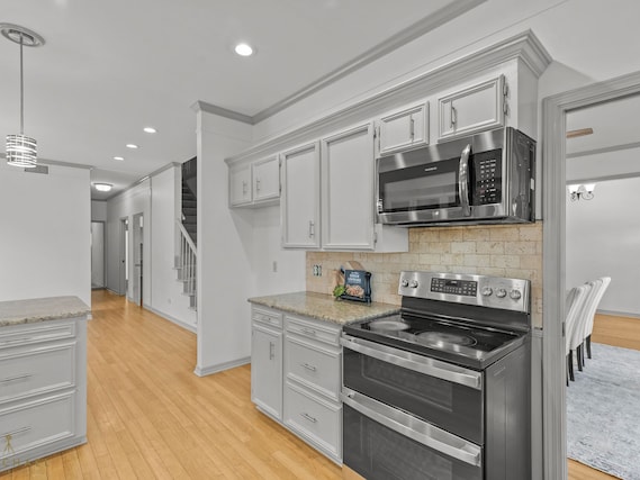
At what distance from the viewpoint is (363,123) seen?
96.9 inches

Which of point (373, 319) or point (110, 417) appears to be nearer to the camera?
point (373, 319)

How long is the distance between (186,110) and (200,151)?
61 cm

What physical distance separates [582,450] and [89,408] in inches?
149

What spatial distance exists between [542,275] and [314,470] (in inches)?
70.6

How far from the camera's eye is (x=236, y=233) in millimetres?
3989

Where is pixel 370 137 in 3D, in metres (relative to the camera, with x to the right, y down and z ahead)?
(0.35, -0.70, 2.41)

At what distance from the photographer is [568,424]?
8.54ft

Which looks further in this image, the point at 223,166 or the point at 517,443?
the point at 223,166

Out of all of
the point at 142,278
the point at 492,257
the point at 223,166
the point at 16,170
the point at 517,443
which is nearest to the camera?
the point at 517,443

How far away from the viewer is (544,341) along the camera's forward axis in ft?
6.11

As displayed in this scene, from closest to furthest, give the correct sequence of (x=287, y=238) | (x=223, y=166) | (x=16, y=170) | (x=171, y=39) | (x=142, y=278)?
(x=171, y=39), (x=287, y=238), (x=223, y=166), (x=16, y=170), (x=142, y=278)

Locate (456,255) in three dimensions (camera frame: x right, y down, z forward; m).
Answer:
(0.89, 0.10, 2.27)

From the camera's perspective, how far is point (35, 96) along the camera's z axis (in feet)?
11.6

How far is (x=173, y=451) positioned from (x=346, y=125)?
2.61 m

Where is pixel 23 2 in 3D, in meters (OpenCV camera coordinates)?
(-1.83, -1.46, 2.18)

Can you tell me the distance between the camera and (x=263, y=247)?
4.04m

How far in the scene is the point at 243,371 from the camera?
3847 millimetres

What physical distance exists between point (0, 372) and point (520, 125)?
328 centimetres

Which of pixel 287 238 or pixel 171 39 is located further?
pixel 287 238

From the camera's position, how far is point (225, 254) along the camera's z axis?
3.88m

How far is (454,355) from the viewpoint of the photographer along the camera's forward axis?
156 cm

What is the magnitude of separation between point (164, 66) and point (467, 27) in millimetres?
2377
